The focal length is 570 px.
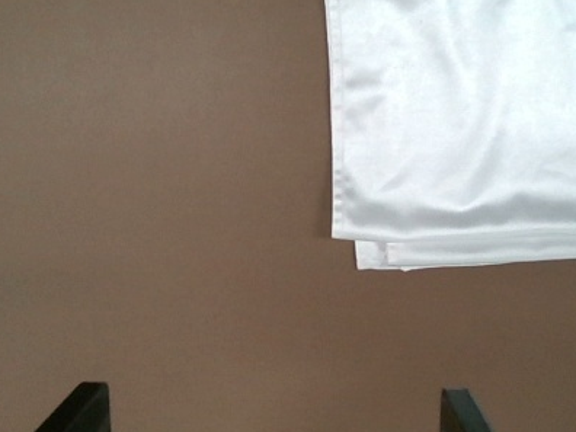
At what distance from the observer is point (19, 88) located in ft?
1.91

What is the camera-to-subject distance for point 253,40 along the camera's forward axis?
548 mm

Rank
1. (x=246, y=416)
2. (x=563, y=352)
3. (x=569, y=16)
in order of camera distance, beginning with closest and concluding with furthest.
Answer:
1. (x=569, y=16)
2. (x=563, y=352)
3. (x=246, y=416)

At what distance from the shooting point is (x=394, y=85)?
538 mm

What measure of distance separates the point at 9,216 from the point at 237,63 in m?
0.29

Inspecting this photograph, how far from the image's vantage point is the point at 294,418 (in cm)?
62.2

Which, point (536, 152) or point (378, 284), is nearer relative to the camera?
point (536, 152)

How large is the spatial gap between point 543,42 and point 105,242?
482mm

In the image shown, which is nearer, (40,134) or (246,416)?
(40,134)

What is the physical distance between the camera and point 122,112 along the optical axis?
57.6 centimetres

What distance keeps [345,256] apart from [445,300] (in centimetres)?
11.3

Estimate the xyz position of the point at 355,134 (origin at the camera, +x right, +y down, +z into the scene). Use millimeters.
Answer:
(67, -80, 551)

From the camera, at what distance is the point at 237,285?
1.966 ft

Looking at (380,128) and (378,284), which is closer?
(380,128)

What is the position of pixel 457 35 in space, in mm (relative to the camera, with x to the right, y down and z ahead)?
(161, -171, 522)

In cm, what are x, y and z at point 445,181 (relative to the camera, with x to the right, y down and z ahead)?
(15.5, -3.4, 54.6)

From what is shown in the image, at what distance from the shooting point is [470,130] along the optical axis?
0.54 m

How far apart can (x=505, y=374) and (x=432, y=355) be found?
0.08 meters

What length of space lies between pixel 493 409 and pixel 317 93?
381 millimetres

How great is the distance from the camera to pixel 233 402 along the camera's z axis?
24.66 inches

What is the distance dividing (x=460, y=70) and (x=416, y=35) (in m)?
0.05

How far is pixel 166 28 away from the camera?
555mm

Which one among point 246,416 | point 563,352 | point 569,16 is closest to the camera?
point 569,16
